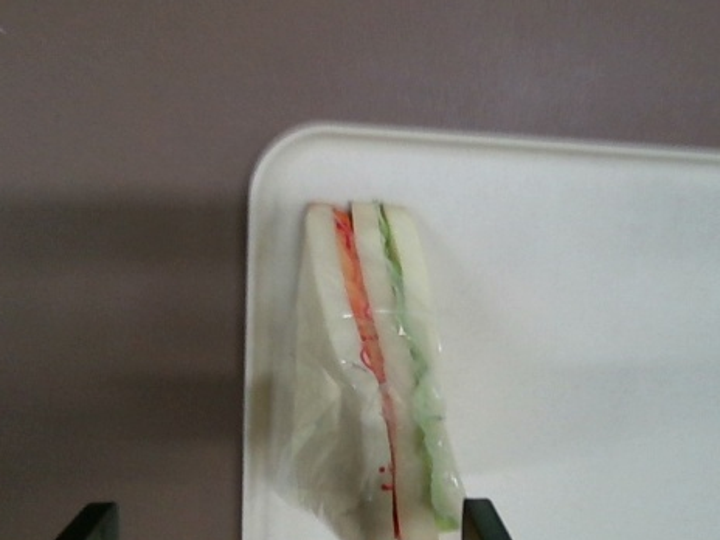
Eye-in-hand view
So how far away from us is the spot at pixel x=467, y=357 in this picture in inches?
11.6 in.

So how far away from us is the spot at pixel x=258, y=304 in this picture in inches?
11.1 in.

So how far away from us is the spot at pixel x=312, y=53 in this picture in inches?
10.5 in.

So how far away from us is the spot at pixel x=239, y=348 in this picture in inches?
11.4 in.

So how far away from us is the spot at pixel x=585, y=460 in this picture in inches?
12.2 in.

